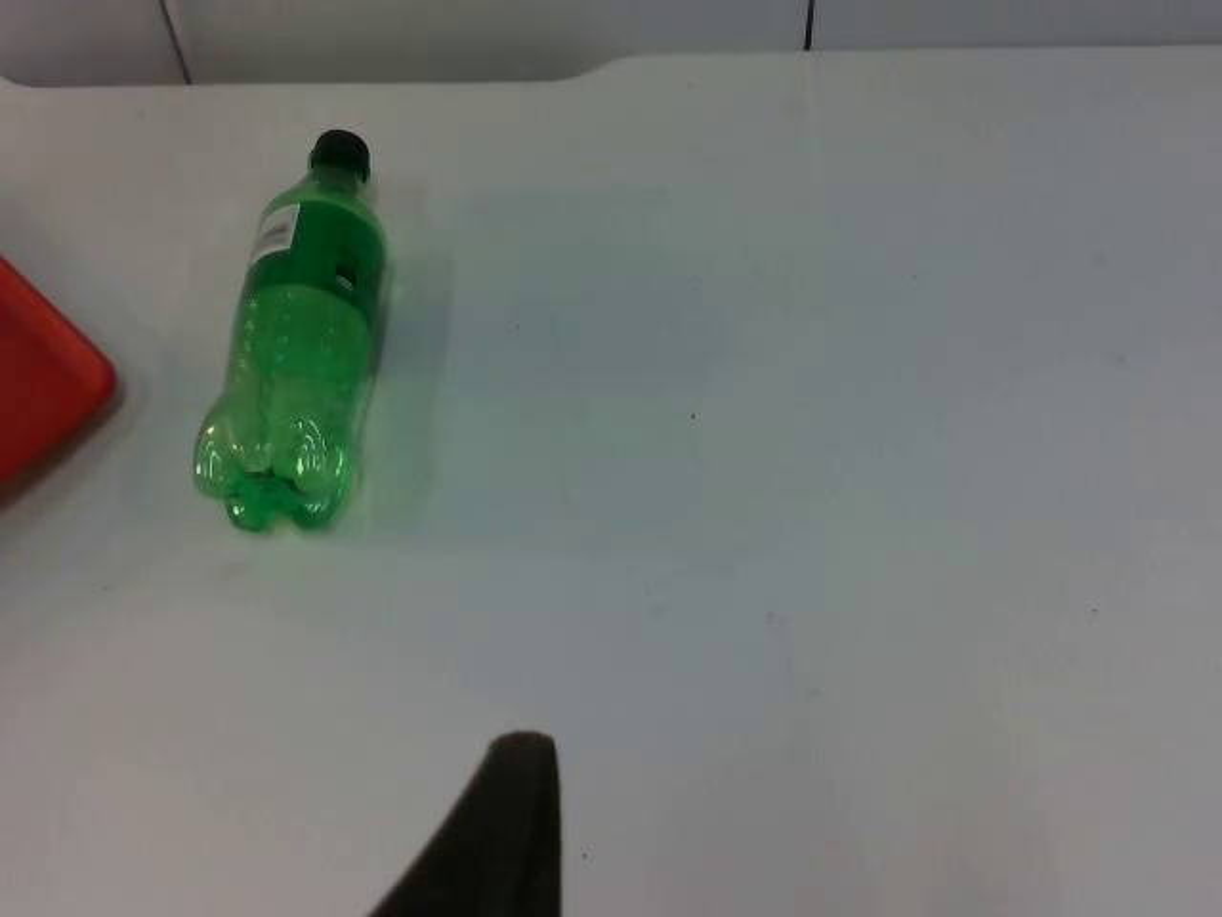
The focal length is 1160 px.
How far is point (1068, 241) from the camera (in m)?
0.595
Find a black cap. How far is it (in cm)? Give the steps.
Location: (340, 151)
Endpoints: (316, 146), (370, 159)
Size in pixels = √((370 − 316)² + (159 − 146)²) = 56 px
Actual size ≈ 2.7 cm
Distance = focal length × actual size ÷ size in pixels = 1160 × 2.7 ÷ 56 = 55.9 cm
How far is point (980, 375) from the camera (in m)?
0.538
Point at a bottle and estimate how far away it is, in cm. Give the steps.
Location: (277, 438)
Endpoints: (237, 313), (373, 353)
Size in pixels = √((373 − 237)² + (353 − 313)²) = 142 px
Actual size ≈ 6.0 cm
Distance = focal length × actual size ÷ size in pixels = 1160 × 6.0 ÷ 142 = 49.0 cm
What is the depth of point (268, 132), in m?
0.686
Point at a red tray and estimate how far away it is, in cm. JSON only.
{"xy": [58, 381], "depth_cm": 55.0}
